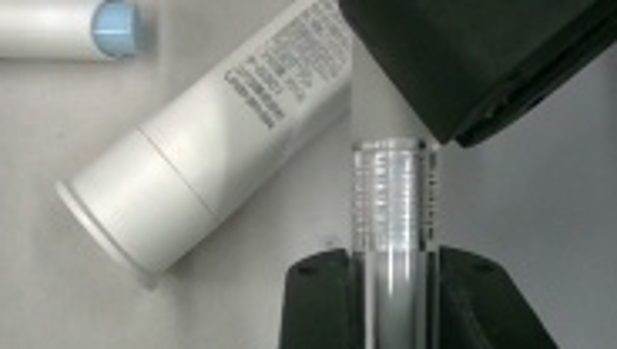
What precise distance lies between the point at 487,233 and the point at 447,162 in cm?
1.7

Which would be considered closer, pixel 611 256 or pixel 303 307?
pixel 303 307

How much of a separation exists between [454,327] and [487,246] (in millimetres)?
66

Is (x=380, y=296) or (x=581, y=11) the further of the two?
(x=380, y=296)

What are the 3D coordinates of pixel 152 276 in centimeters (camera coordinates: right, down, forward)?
(-2.9, 1.9, 13.5)

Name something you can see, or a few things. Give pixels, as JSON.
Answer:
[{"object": "clear pen barrel", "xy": [390, 216]}]

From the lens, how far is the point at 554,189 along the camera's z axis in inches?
6.11

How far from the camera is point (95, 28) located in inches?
5.82

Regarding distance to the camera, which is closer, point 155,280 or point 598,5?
point 598,5

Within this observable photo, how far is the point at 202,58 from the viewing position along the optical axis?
0.159m

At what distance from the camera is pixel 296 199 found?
154 mm

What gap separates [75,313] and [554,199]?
0.104m

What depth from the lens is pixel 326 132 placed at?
0.156m

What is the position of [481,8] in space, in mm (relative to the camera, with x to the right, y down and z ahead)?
(18, -17, 80)

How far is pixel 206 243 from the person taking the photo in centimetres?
15.2

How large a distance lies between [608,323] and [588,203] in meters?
0.026

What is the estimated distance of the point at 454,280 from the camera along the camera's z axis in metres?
0.097

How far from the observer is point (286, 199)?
0.154 m
